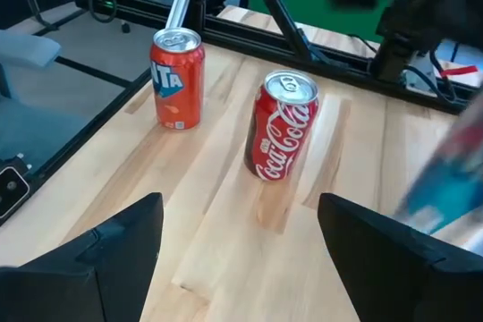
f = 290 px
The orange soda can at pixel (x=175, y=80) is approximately 0.060 m in width.
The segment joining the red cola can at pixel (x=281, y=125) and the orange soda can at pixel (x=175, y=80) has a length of 0.137 m.
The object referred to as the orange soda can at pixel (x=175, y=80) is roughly 0.125 m long.
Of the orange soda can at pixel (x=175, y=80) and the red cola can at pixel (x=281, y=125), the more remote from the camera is the orange soda can.
